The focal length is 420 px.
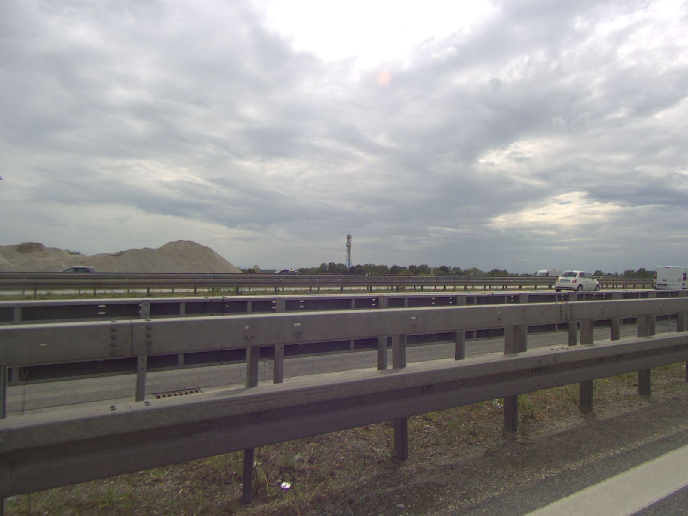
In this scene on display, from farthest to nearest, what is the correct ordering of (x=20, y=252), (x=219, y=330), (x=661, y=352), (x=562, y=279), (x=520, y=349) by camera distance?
(x=20, y=252)
(x=562, y=279)
(x=219, y=330)
(x=520, y=349)
(x=661, y=352)

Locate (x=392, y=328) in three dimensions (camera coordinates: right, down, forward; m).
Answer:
(0.36, 0.51, 3.18)

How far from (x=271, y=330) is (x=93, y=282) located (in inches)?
445

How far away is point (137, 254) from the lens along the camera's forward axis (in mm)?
74203

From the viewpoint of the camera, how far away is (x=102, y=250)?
75106 millimetres

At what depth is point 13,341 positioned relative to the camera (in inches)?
288

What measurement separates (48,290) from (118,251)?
208ft

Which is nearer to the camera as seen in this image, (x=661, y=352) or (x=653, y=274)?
(x=661, y=352)

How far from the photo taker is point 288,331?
30.1ft

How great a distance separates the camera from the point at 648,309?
519cm

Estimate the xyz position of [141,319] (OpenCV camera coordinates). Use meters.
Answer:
(-1.82, 0.53, 3.76)

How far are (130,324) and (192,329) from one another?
5.57 metres

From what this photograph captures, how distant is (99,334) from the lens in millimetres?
8133

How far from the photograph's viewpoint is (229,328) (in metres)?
9.41

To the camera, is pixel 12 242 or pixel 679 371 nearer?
pixel 679 371

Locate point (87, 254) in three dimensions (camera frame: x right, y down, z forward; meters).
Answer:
(-43.68, -0.56, 71.22)

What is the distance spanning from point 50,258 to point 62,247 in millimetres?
8760

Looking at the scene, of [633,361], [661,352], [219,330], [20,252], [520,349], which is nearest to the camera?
[633,361]

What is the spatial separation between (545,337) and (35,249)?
85362mm

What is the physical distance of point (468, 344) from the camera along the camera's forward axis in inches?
327

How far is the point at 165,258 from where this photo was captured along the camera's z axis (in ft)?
251

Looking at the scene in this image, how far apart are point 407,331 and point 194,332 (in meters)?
6.62

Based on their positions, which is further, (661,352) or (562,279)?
(562,279)
